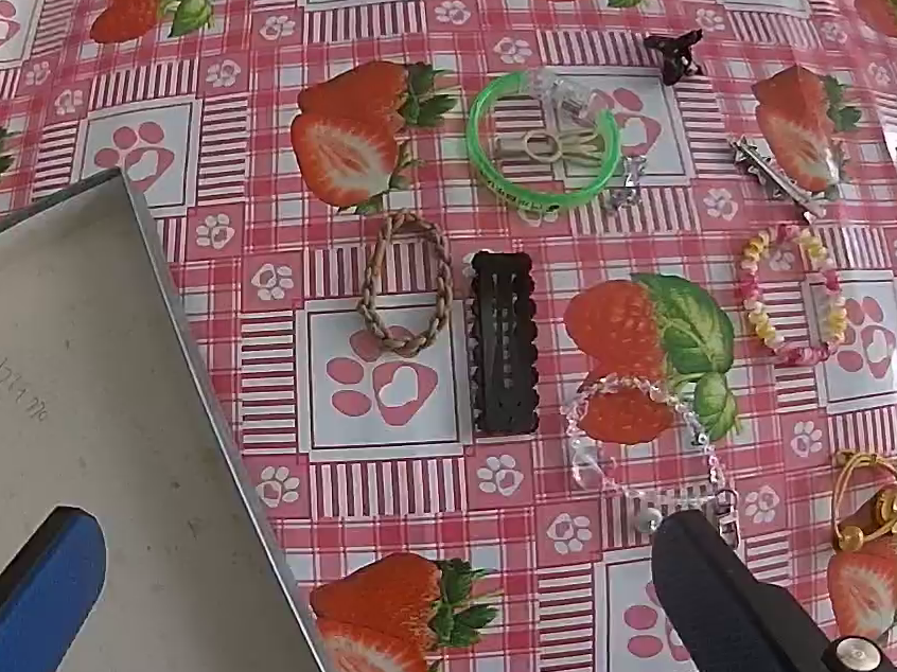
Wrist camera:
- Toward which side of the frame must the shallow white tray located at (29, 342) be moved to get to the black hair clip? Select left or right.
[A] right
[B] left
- A
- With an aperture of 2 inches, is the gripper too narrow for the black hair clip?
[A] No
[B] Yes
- A
